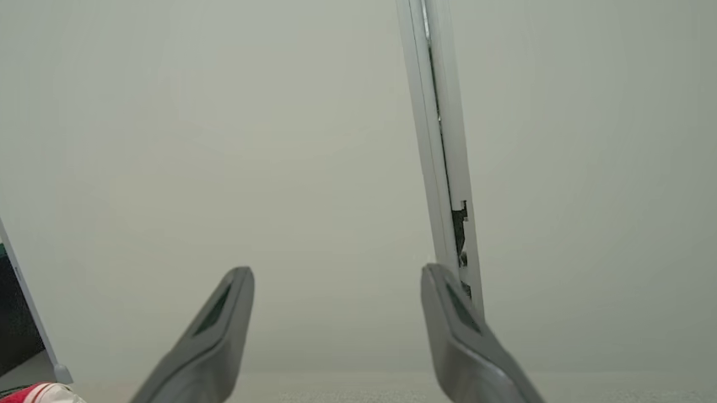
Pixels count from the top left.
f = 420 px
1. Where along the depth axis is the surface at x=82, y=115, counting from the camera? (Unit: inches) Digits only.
30.8
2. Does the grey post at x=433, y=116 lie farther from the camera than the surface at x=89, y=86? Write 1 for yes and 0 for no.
0
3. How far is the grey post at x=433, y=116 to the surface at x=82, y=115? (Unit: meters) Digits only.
0.671
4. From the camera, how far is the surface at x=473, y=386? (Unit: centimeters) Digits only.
7.7
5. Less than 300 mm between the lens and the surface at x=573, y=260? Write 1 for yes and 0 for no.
0
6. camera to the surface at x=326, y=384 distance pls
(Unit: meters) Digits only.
0.478
